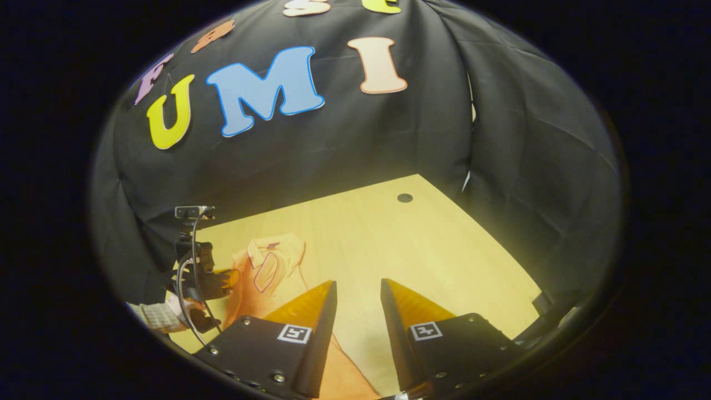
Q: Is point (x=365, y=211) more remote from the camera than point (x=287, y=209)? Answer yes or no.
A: No.
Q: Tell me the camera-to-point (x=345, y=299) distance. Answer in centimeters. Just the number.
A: 30.9
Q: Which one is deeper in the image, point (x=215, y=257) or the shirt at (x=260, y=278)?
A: point (x=215, y=257)
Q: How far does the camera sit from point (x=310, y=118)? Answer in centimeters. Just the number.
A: 51.1
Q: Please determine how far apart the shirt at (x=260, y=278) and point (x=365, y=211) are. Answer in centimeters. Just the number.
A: 37.5
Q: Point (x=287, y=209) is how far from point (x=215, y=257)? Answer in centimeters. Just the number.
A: 35.1
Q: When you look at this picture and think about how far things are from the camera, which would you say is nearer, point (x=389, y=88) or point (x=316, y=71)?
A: point (x=316, y=71)
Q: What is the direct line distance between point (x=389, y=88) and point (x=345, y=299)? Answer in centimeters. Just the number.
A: 70.4
